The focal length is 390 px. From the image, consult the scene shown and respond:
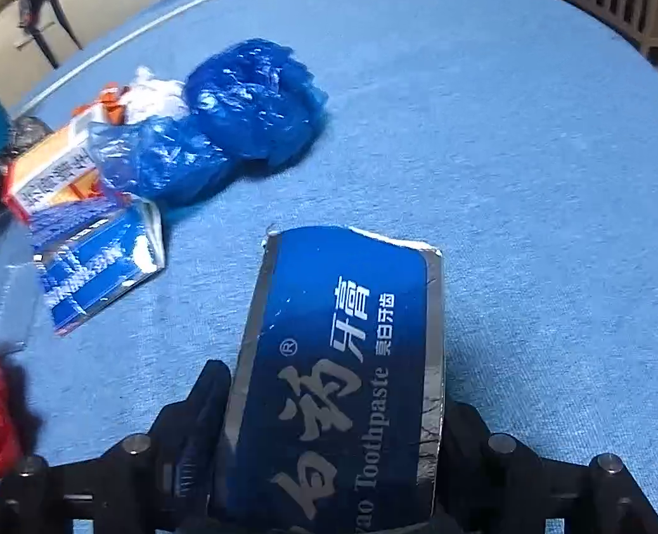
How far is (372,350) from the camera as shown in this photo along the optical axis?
0.09m

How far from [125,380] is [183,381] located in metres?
0.03

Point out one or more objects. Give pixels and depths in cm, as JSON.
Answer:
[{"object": "box", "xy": [340, 376], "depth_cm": 9.1}]

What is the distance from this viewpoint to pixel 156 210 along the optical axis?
0.17m

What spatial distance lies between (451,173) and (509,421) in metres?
0.11

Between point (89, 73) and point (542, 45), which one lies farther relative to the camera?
point (89, 73)

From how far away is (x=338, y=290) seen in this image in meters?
0.10

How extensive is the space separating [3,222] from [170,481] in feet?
0.91

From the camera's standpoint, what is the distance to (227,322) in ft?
0.49

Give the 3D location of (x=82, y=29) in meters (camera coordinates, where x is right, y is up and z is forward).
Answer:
(-0.477, 0.467, 0.542)

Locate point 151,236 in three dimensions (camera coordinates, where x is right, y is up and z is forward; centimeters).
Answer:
(-8.1, 1.4, 16.5)

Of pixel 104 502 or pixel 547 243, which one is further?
pixel 547 243

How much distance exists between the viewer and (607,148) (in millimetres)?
169

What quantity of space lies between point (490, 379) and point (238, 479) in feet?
0.28

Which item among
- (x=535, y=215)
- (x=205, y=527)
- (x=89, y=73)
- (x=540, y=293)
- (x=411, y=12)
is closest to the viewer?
(x=205, y=527)

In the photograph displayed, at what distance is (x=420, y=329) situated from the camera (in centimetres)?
9.7

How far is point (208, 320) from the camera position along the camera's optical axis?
5.96 inches

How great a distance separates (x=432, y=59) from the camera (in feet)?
0.80
